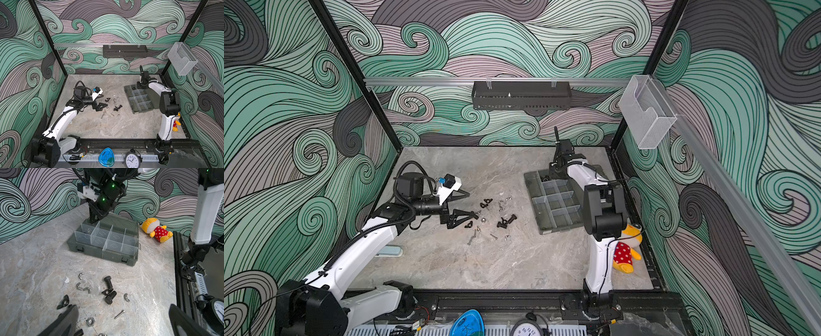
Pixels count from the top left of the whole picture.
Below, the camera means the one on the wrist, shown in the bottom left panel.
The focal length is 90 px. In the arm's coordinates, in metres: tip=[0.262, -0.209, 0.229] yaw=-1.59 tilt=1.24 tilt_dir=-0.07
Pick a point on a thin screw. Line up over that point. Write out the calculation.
Thin screw: at (121, 313)
Going straight down, the gripper lands at: (111, 334)
Offset right in the picture ~ 0.027 m
Offset up in the picture ~ 0.049 m
Picture right, in the arm's axes = (cos(yaw), sin(yaw)) = (cos(-1.59), sin(-1.59)) = (-0.019, -1.000)
Picture up, in the arm's axes = (-sin(yaw), cos(yaw)) = (1.000, -0.019)
Move = offset right * picture right + offset up * picture up = 0.027 * (-0.019, -1.000) + 0.049 * (1.000, -0.019) = (0.048, -0.028) m
Target = tip + move = (0.262, -0.209) + (0.048, -0.028) = (0.310, -0.237) m
Distance to move = sqrt(0.048**2 + (-0.028)**2) = 0.056 m
Lined up already (within 0.02 m)? 0.056 >= 0.02, so no
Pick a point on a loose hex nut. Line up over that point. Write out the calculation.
Loose hex nut: at (91, 321)
Going straight down, the gripper lands at: (111, 334)
Offset right in the picture ~ -0.059 m
Offset up in the picture ~ 0.024 m
Picture right, in the arm's axes = (cos(yaw), sin(yaw)) = (cos(-1.59), sin(-1.59)) = (-0.019, -1.000)
Picture up, in the arm's axes = (-sin(yaw), cos(yaw)) = (1.000, -0.019)
Move = offset right * picture right + offset up * picture up = -0.059 * (-0.019, -1.000) + 0.024 * (1.000, -0.019) = (0.025, 0.059) m
Target = tip + move = (0.262, -0.209) + (0.025, 0.059) = (0.287, -0.150) m
Distance to move = sqrt(0.025**2 + 0.059**2) = 0.064 m
Lined up already (within 0.02 m)? 0.064 >= 0.02, so no
